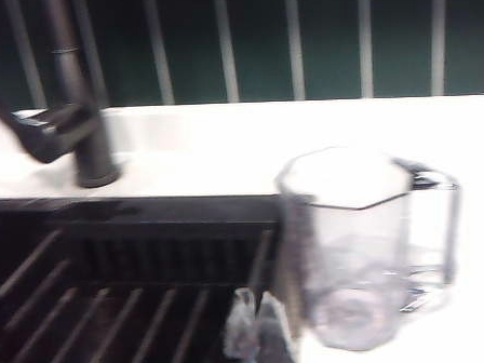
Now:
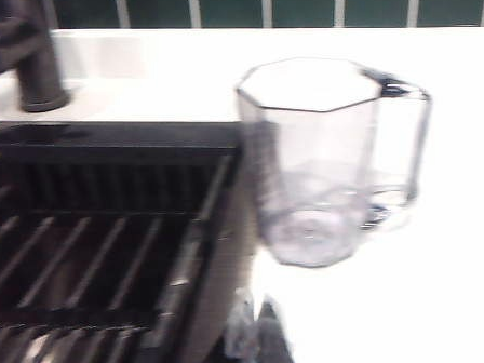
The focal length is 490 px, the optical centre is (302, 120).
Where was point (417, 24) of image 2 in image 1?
[442, 92]
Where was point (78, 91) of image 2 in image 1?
[127, 165]
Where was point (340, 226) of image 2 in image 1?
[382, 307]
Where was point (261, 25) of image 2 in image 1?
[295, 98]
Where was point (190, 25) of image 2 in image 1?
[229, 100]
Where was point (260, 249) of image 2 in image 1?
[305, 330]
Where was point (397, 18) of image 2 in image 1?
[422, 88]
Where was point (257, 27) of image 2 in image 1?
[291, 100]
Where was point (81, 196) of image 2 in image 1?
[133, 268]
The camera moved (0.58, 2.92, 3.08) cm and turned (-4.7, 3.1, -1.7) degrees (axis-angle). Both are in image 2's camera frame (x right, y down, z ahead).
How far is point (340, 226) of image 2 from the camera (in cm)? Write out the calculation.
In image 1: (382, 307)
Lens distortion: small
Without the rotation = (382, 307) rotated by (4.7, -3.1, 1.7) degrees = (348, 263)
Parallax in y = 263 - 226 = 37 px
Pixels from centre = 263 - 120 = 143 px
Depth = (focal length · move down - pixels from centre · move ahead) / parallax = (490 · 2.92 - 143 · 3.08) / 37 = (1430.8 - 440.44) / 37 = 990.36 / 37 = 26.8 cm
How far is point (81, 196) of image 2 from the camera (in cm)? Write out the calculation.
In image 1: (133, 268)
Lens distortion: small
Without the rotation = (133, 268) rotated by (4.7, -3.1, 1.7) degrees = (103, 222)
Parallax in y = 222 - 196 = 26 px
Pixels from centre = 222 - 120 = 102 px
Depth = (focal length · move down - pixels from centre · move ahead) / parallax = (490 · 2.92 - 102 · 3.08) / 26 = (1430.8 - 314.16) / 26 = 1116.64 / 26 = 42.9 cm
